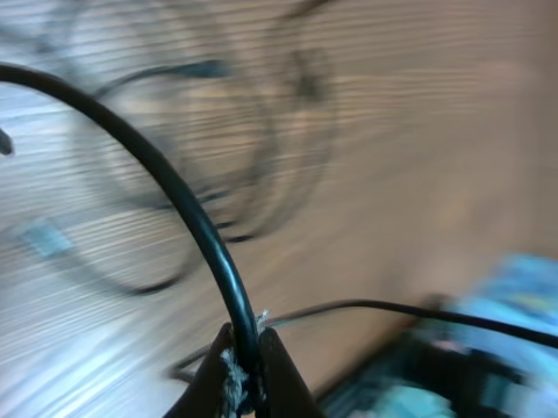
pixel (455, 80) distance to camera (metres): 0.59
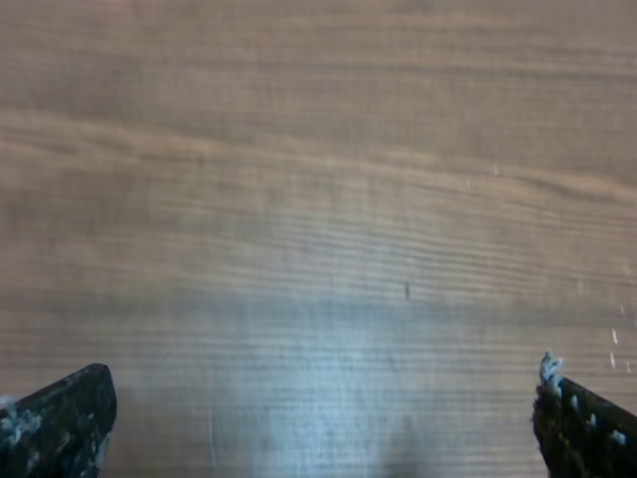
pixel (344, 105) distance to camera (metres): 0.20
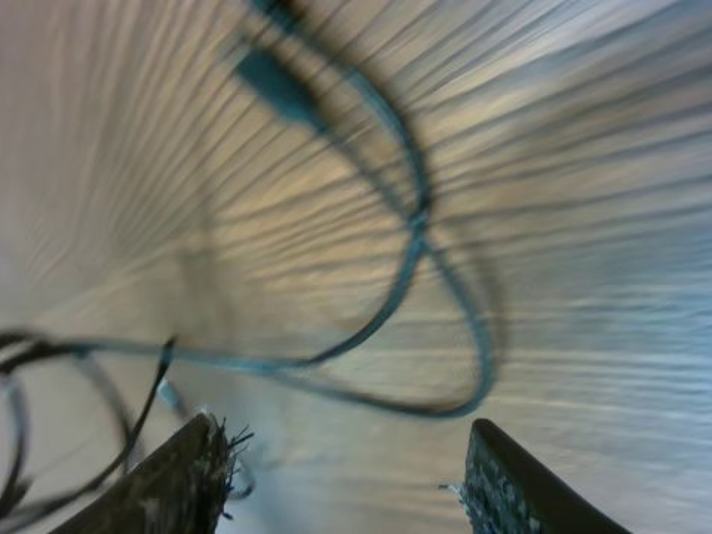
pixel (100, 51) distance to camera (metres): 0.23
